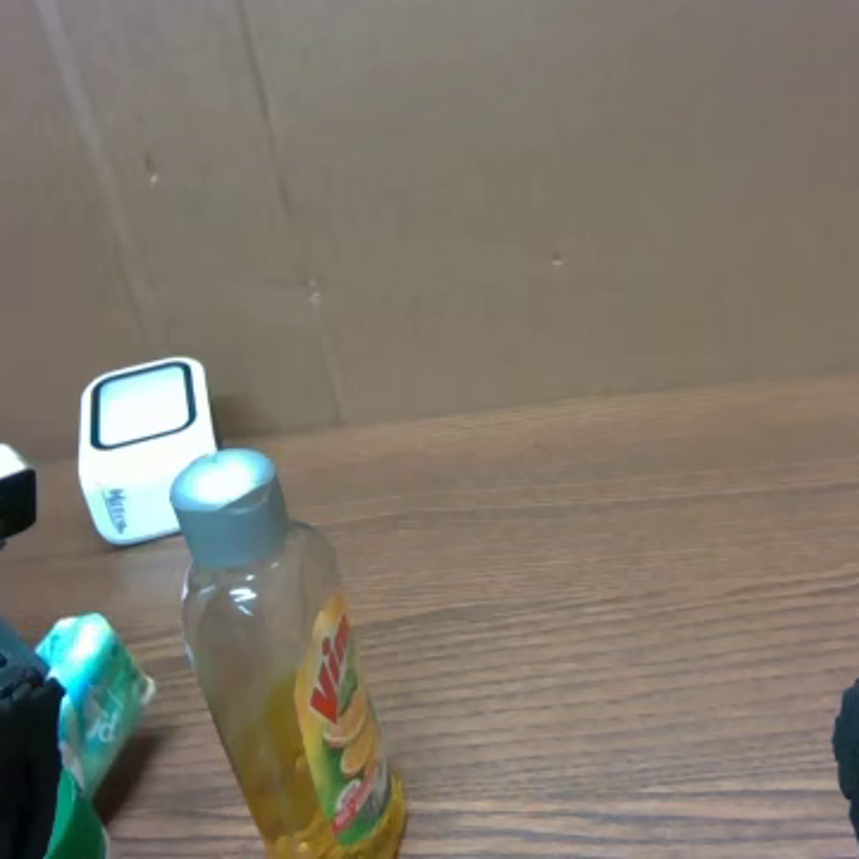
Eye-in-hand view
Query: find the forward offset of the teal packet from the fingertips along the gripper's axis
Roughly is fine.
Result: 172 millimetres
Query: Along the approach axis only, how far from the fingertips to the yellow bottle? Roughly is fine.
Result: 114 millimetres
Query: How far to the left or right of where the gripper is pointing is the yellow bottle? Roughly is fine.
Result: Left: 60 millimetres
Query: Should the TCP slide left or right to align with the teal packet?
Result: Left
